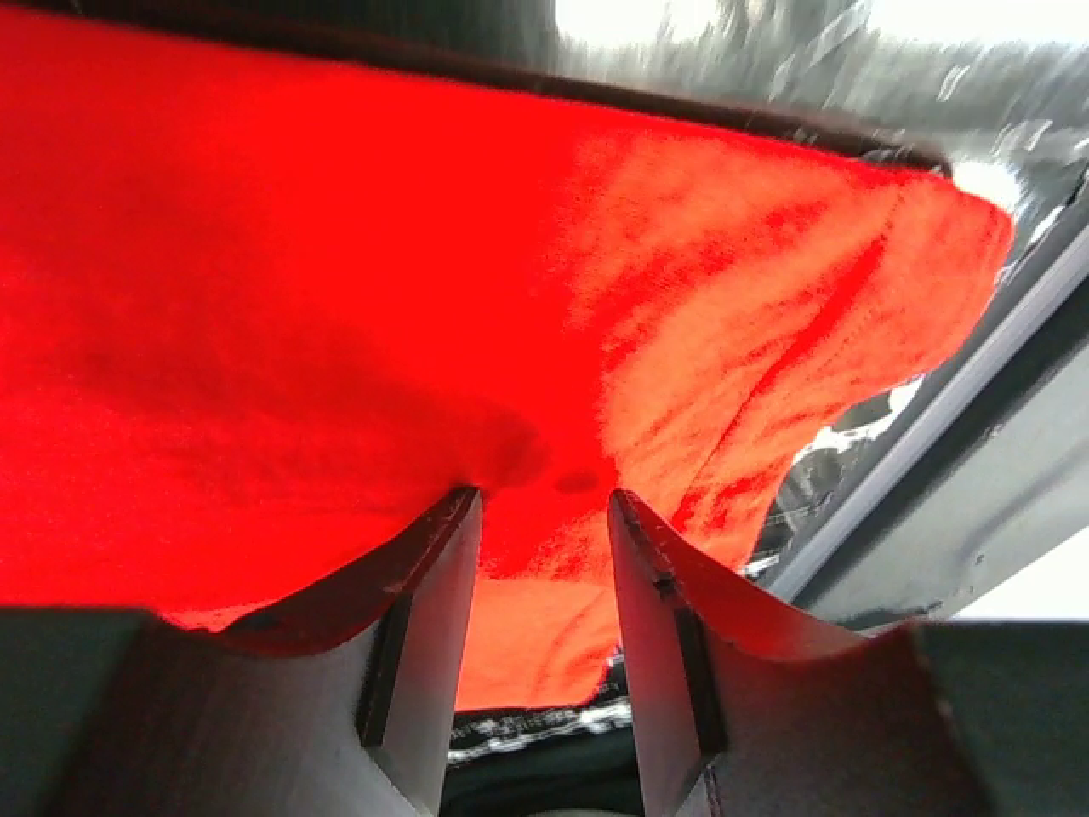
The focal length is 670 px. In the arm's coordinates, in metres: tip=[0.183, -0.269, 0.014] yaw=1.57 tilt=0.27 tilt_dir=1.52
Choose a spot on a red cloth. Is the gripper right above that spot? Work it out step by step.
Red cloth: pixel (315, 297)
Going straight down, the gripper lands at: (538, 500)
Offset right in the picture ≈ -0.033 m
Offset up in the picture ≈ 0.062 m
Picture right, in the arm's axes = (cos(yaw), sin(yaw)) = (cos(1.57), sin(1.57)) = (0.001, 1.000)
Picture up, in the arm's axes = (-sin(yaw), cos(yaw)) = (-1.000, 0.001)
Move = offset right × picture right + offset up × picture up = -0.033 × (0.001, 1.000) + 0.062 × (-1.000, 0.001) = (-0.062, -0.033) m
New position = tip + move = (0.183, -0.269) + (-0.062, -0.033) = (0.121, -0.302) m
Length of the move = √((-0.062)² + (-0.033)²) = 0.070 m
Lined up (within 0.02 m)? 0.070 ≥ 0.02, so no
